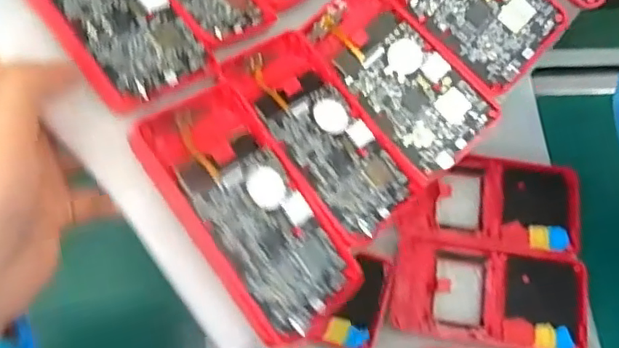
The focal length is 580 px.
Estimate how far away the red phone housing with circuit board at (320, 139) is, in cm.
31.8
